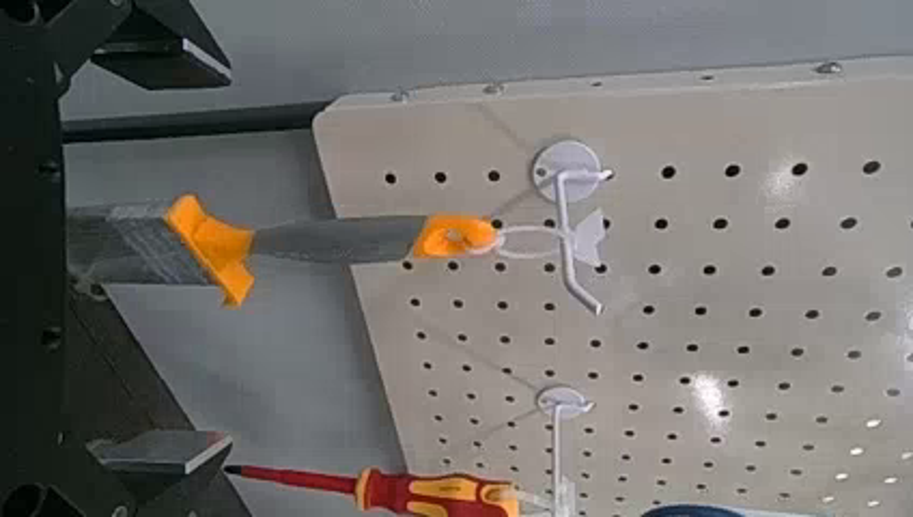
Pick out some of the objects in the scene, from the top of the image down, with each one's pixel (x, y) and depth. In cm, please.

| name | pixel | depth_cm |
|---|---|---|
| white metal hook | [567, 248] | 18.2 |
| white pegboard | [752, 345] | 27.7 |
| white metal hook | [560, 403] | 32.8 |

